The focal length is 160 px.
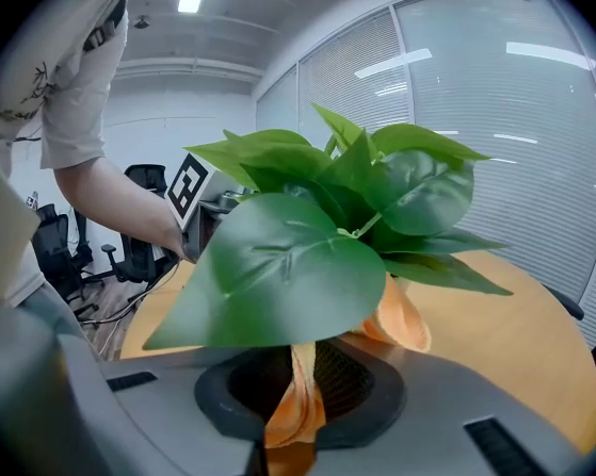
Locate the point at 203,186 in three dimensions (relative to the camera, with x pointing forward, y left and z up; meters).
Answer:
(0.142, 0.092, 0.051)

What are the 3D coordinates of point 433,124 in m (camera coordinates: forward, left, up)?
(0.607, -0.718, 0.627)

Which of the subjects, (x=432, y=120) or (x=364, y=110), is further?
(x=364, y=110)

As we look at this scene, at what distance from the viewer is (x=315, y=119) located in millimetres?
1326

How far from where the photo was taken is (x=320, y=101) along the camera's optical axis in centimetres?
122.1

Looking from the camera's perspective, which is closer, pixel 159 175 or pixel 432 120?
pixel 432 120

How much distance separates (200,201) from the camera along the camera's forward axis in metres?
0.145

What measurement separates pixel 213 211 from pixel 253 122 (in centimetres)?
301.0

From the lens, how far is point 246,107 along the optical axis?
229.1cm

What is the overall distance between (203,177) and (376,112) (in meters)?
1.214

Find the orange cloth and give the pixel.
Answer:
(292,407)

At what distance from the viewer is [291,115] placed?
159.3 centimetres

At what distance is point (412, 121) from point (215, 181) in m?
1.096

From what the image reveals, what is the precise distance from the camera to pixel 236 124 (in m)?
2.276

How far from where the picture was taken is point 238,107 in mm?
2242

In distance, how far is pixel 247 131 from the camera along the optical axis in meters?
2.363

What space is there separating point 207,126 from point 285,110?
4.500ft
